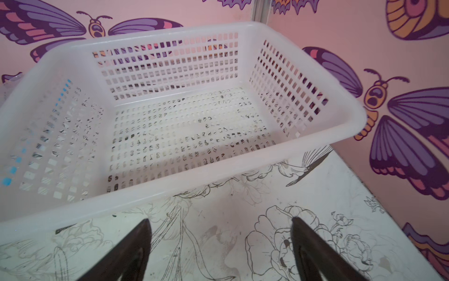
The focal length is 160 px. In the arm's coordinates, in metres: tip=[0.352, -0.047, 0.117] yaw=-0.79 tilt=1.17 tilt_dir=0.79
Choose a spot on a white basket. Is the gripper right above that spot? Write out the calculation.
White basket: at (128, 109)
Spot straight below the gripper: (222, 253)
Offset right in the picture ~ -0.179 m
Offset up in the picture ~ 0.210 m
Picture right, in the arm's axes = (cos(yaw), sin(yaw)) = (cos(-0.79), sin(-0.79)) = (0.704, -0.710)
Picture up, in the arm's axes = (-sin(yaw), cos(yaw)) = (0.710, 0.704)
Move = offset right * picture right + offset up * picture up = -0.179 * (0.704, -0.710) + 0.210 * (0.710, 0.704) = (0.023, 0.275) m
Target = tip + move = (0.352, -0.047) + (0.023, 0.275) = (0.375, 0.228) m
Distance to move = sqrt(0.023**2 + 0.275**2) = 0.276 m
Lined up (within 0.02 m)? 0.276 >= 0.02, so no
